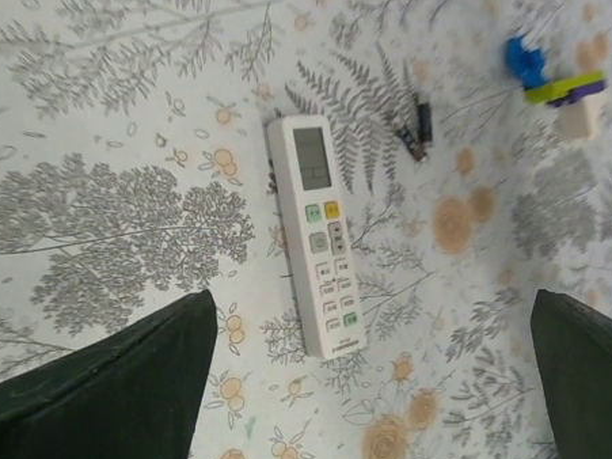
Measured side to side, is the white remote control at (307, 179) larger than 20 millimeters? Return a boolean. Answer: True
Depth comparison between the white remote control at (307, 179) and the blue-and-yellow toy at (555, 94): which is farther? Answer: blue-and-yellow toy
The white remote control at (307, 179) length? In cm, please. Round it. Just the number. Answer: 15
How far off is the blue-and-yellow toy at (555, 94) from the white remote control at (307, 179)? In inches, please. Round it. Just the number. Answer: 11
